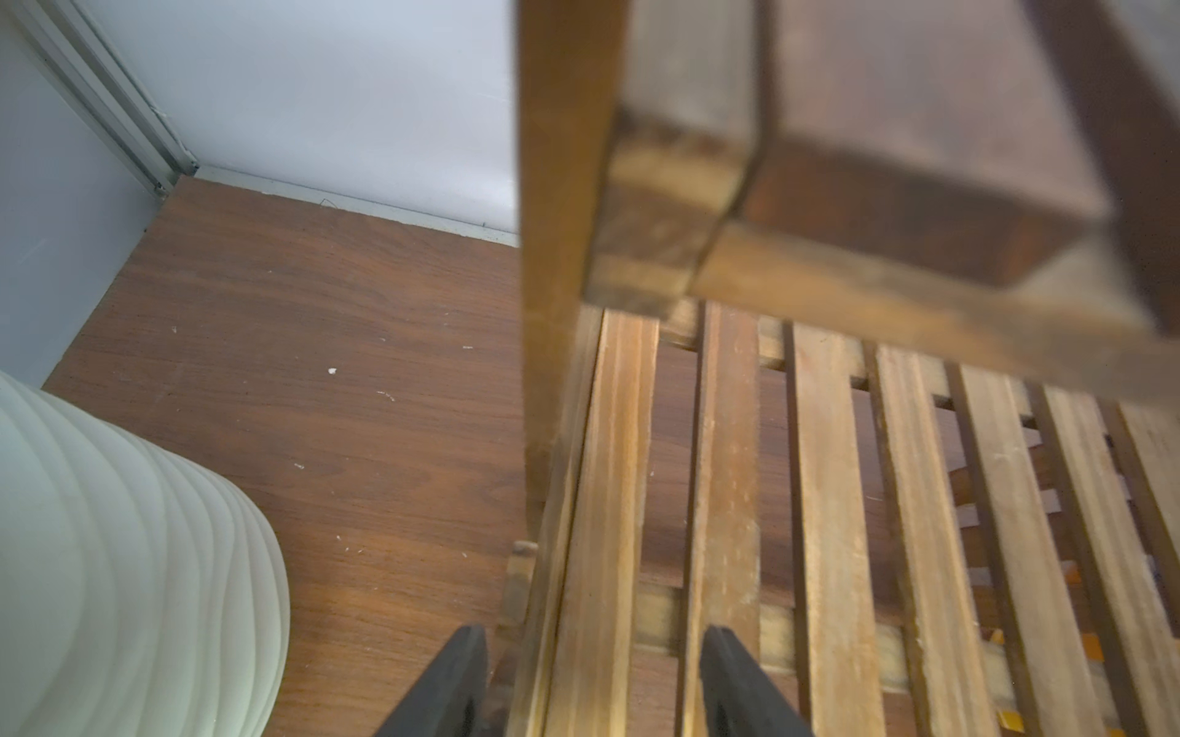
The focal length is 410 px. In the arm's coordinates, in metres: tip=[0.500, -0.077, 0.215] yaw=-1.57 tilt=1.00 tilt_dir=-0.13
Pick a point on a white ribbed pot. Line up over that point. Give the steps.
White ribbed pot: pixel (127, 573)
Going straight down, the gripper lands at: (530, 645)
Offset right in the picture ≈ -0.126 m
Offset up in the picture ≈ 0.014 m
Picture right, in the arm's axes = (cos(yaw), sin(yaw)) = (cos(-1.57), sin(-1.57)) = (0.001, -1.000)
Picture up, in the arm's axes = (-sin(yaw), cos(yaw)) = (1.000, 0.001)
Move = offset right * picture right + offset up * picture up = -0.126 * (0.001, -1.000) + 0.014 * (1.000, 0.001) = (0.014, 0.126) m
New position = tip + move = (0.500, -0.077) + (0.014, 0.126) = (0.514, 0.049) m
Length of the move = sqrt(0.014^2 + 0.126^2) = 0.127 m
Lined up already (within 0.02 m)? 0.127 >= 0.02, so no
